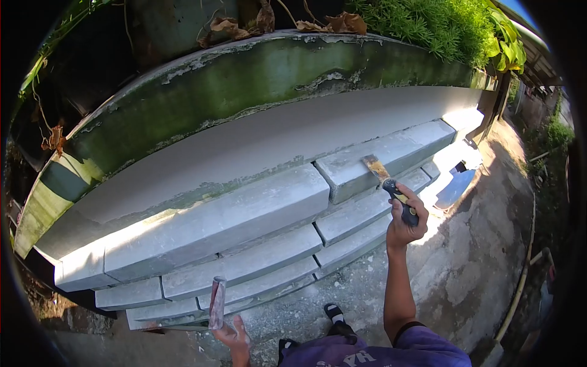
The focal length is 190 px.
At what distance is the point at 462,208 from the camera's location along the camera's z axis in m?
1.701

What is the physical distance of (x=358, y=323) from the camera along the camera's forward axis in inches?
44.43

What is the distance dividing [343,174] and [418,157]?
0.954 ft

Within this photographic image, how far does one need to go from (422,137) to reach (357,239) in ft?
1.855

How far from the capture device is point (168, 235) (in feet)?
1.027

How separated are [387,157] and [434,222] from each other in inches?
73.99

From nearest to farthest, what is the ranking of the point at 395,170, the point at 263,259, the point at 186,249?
the point at 186,249
the point at 395,170
the point at 263,259

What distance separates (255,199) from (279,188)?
53 mm

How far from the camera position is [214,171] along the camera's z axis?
1.119ft

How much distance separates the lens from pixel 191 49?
163 mm

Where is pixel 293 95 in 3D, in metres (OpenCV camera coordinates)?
(0.000, -0.098, 0.192)

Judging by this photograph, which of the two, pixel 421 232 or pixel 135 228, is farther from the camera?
pixel 135 228

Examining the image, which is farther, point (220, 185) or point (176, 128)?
point (220, 185)

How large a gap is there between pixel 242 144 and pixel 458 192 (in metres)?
2.047

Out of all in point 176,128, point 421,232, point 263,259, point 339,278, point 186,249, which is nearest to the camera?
point 176,128

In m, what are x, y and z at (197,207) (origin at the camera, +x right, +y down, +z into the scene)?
(-0.204, 0.048, 0.360)

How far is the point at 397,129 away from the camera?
19.18 inches

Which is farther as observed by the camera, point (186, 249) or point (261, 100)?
point (186, 249)

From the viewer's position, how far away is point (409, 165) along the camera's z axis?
0.476m

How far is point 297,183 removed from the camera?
386 mm

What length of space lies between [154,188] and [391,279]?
0.539 m

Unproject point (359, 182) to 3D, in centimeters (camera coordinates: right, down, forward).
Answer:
(14.8, -0.5, 40.7)

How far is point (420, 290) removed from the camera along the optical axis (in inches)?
47.04
